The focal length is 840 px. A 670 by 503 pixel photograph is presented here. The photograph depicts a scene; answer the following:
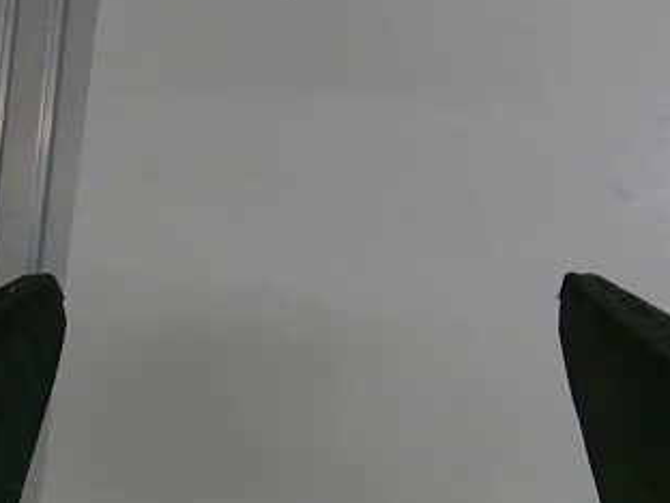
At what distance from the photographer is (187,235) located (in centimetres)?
38.6

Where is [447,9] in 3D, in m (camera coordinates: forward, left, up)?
(0.355, -0.048, 0.104)

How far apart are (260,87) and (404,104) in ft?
0.22

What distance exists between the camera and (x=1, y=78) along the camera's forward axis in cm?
43.2

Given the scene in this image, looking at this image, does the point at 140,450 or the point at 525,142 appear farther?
the point at 140,450

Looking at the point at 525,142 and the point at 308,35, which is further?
the point at 308,35

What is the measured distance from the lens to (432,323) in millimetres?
356

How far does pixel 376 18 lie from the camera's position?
1.192 ft

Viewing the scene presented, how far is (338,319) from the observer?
14.45 inches

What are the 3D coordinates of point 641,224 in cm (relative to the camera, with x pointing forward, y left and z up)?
(33.5, -12.2, 1.1)

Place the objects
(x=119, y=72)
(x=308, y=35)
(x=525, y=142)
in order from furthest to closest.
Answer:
(x=119, y=72)
(x=308, y=35)
(x=525, y=142)

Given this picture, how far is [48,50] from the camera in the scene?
41.9 centimetres

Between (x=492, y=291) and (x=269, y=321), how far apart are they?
99 mm

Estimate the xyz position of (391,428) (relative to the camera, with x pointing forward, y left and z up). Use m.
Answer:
(0.361, -0.024, -0.074)

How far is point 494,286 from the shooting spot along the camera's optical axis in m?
0.35

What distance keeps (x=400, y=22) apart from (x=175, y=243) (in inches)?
5.61

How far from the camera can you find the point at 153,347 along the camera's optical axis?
1.279ft

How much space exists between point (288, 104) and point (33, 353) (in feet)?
0.83

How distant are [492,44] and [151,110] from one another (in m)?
0.16

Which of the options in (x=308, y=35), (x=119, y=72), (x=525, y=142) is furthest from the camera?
(x=119, y=72)

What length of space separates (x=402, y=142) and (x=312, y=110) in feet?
0.14

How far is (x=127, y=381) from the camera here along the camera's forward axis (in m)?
0.39

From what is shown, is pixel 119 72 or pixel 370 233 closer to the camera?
pixel 370 233
